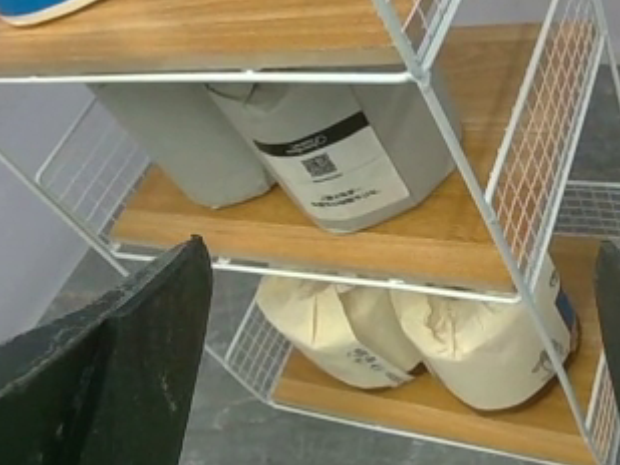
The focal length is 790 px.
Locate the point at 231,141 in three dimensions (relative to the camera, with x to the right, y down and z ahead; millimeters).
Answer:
(-44, -53, 456)

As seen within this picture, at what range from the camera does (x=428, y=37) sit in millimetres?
264

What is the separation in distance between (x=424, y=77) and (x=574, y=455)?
1.297 feet

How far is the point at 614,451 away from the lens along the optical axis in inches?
21.77

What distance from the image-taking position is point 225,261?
0.495 m

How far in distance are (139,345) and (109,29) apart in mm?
268

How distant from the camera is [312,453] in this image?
0.671 m

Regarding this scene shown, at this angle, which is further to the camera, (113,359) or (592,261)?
(592,261)

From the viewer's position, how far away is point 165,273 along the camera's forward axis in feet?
0.428

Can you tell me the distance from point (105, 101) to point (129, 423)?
1.202ft

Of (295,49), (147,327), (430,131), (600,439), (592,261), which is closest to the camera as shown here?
(147,327)

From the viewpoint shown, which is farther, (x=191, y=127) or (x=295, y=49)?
(x=191, y=127)

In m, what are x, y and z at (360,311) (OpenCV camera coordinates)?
(0.037, 0.055, 0.567)

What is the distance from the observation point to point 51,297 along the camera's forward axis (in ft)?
3.166

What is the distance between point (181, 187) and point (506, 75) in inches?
8.46

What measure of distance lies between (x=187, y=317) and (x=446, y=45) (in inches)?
15.67

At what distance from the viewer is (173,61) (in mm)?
320

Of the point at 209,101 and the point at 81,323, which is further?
the point at 209,101

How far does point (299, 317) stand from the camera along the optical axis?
585 mm

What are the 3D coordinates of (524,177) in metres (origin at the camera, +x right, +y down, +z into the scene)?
(0.113, -0.029, 0.401)

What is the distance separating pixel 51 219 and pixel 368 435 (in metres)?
0.529

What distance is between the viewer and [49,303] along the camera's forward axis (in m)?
0.957

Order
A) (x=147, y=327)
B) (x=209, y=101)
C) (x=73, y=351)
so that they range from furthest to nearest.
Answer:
(x=209, y=101), (x=147, y=327), (x=73, y=351)
